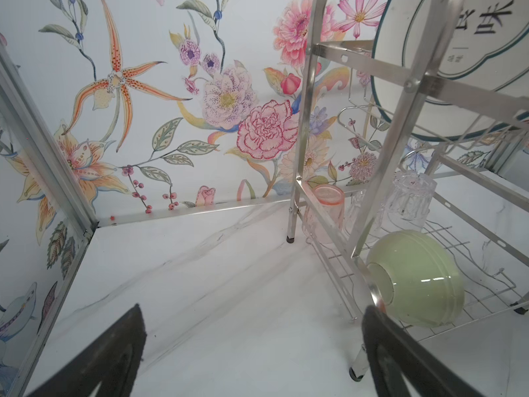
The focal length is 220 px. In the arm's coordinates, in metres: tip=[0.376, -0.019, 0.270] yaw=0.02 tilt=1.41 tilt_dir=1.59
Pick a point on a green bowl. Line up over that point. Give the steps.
Green bowl: at (414, 270)
Where the gripper would land: below the picture
Offset right in the picture ≈ 0.189 m
Offset up in the picture ≈ 0.111 m
Picture right, in the arm's axes = (cos(yaw), sin(yaw)) = (cos(0.02), sin(0.02)) = (1.000, 0.020)
Picture up, in the arm's axes = (-sin(yaw), cos(yaw)) = (-0.020, 1.000)
Move = offset right × picture right + offset up × picture up = 0.189 × (1.000, 0.020) + 0.111 × (-0.020, 1.000) = (0.187, 0.115) m
Goal = tip + move = (0.376, -0.019) + (0.187, 0.115) = (0.563, 0.096) m
Distance to move = √(0.187² + 0.115²) = 0.220 m
Lined up before moving (within 0.02 m)? 0.220 ≥ 0.02, so no
